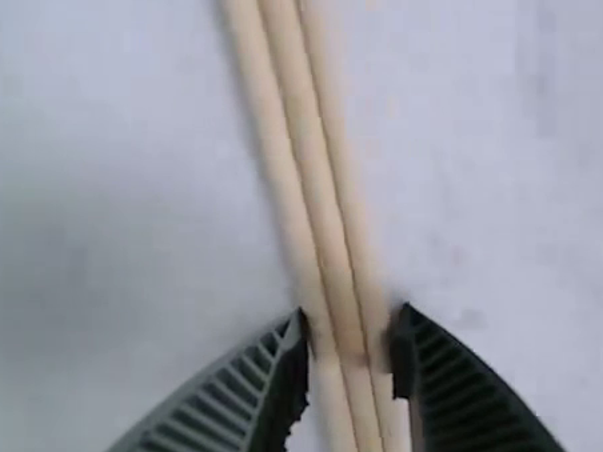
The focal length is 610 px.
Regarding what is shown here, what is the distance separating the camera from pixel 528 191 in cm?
12.4

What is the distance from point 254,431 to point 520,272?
0.237ft

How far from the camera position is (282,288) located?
13.6 centimetres

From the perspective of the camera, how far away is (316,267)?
0.133 metres

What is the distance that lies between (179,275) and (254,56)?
0.167 ft

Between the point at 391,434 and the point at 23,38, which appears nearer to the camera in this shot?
the point at 23,38

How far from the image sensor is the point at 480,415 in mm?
95

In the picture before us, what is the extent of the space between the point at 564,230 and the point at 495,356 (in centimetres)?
3.8

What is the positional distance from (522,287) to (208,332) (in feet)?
0.239

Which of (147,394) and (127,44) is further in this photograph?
(147,394)

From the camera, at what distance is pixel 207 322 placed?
0.458 ft

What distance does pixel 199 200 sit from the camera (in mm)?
124

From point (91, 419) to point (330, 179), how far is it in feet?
0.285

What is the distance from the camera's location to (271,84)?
11.1cm

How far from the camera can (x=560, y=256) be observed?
133 millimetres

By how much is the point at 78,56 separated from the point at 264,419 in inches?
2.75

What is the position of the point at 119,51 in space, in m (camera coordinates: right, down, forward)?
(-0.032, -0.031, 0.108)

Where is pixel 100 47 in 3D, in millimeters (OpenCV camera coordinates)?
(-35, -31, 108)

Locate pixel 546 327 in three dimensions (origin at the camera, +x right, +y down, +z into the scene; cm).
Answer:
(5.9, 2.4, 14.4)

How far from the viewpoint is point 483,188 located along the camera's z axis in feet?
0.406

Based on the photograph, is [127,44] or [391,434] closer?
[127,44]
